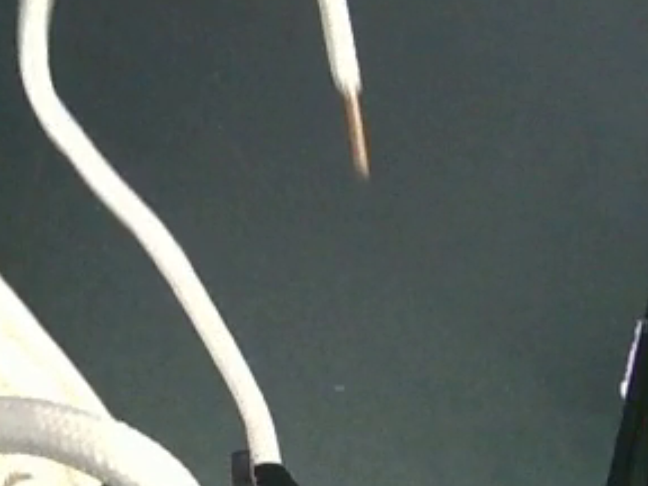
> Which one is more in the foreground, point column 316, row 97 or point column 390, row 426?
Point column 390, row 426
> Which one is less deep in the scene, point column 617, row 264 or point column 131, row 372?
Point column 131, row 372
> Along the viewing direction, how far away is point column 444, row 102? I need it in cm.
36.4 centimeters
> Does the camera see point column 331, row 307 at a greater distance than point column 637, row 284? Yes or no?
No
